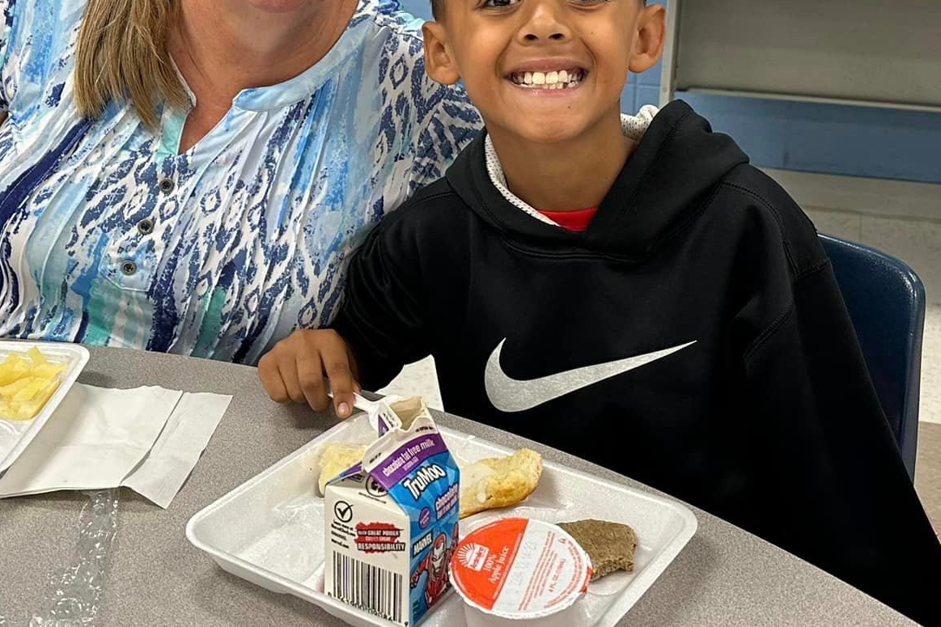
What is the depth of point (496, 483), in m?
0.948
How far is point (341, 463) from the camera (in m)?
0.957
